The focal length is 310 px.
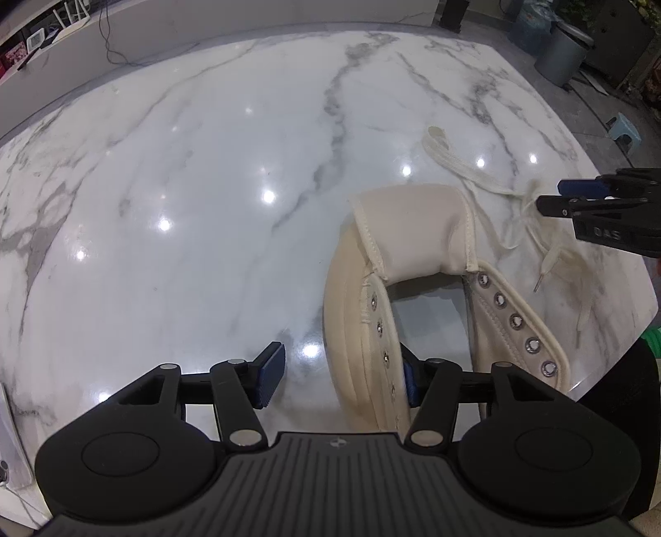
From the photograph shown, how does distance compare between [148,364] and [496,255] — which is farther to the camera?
[496,255]

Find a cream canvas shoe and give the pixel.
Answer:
[413,231]

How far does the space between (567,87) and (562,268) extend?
6.357ft

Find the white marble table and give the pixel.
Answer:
(206, 206)

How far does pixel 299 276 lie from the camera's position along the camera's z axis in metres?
0.23

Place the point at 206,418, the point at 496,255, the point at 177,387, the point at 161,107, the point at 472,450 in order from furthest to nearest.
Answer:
the point at 161,107 > the point at 496,255 > the point at 206,418 > the point at 177,387 > the point at 472,450

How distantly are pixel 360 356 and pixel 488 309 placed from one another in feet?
0.27

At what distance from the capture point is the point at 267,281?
22.4 centimetres

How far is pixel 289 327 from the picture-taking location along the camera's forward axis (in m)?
0.21

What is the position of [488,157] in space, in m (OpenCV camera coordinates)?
(0.173, -0.133, 0.301)

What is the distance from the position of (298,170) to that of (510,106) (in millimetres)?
344

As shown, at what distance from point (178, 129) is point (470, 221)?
295 millimetres

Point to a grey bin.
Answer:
[562, 53]

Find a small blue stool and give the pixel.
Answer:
[624,132]

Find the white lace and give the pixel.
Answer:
[467, 173]

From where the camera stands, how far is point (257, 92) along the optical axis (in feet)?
0.99

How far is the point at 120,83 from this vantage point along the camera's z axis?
30.4cm

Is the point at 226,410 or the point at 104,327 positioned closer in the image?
the point at 226,410

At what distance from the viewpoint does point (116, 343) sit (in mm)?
192

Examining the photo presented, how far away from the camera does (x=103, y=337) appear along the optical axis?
0.630 ft

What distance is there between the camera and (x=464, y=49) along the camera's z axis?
0.41m

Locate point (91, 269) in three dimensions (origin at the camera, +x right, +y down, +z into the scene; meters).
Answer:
(-0.217, -0.004, 0.209)
